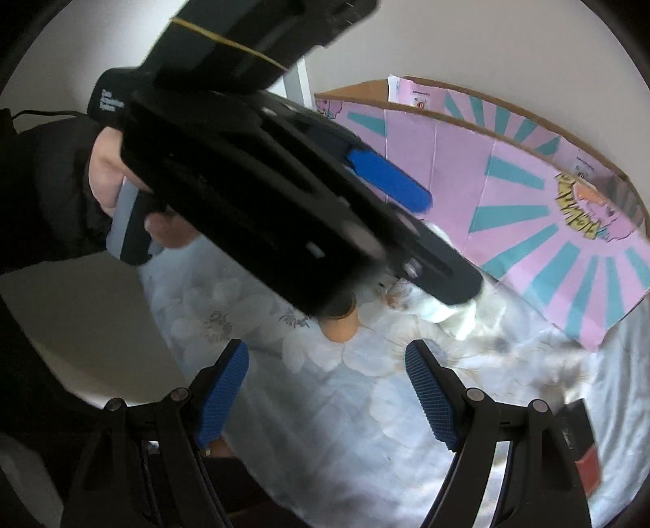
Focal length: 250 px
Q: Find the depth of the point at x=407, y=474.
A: 95 mm or so.
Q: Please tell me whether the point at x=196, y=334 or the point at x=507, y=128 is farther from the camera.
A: The point at x=507, y=128, it's more distant.
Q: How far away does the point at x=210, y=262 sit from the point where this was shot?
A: 207 mm or so.
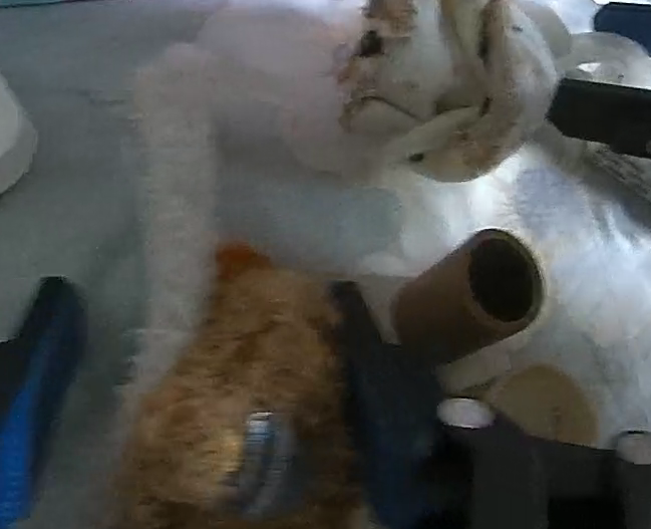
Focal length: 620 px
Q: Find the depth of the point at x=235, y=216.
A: 156 mm or so.
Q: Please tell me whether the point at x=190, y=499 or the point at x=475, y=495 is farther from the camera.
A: The point at x=190, y=499, it's more distant.
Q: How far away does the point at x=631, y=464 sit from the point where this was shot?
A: 79 mm or so.
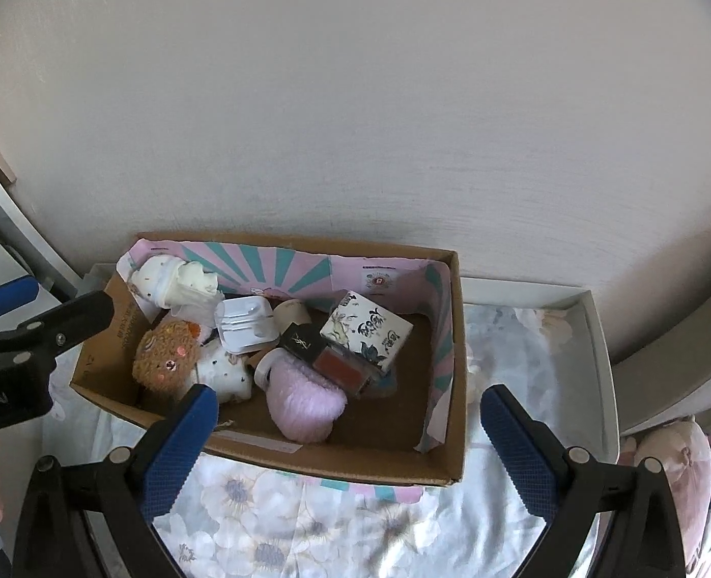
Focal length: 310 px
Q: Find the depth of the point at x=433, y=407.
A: 195 mm or so.
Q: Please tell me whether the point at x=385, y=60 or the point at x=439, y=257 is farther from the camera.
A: The point at x=439, y=257, it's more distant.
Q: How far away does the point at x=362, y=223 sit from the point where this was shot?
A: 243 mm or so.
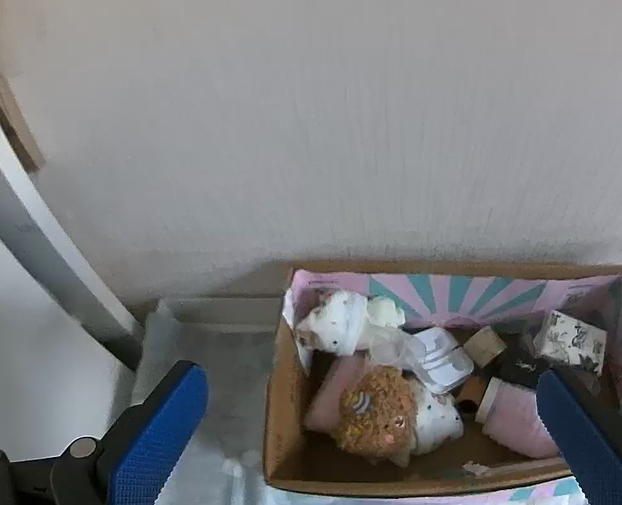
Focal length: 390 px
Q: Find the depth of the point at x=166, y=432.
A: 85 mm or so.
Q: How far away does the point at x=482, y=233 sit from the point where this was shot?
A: 283 mm or so.
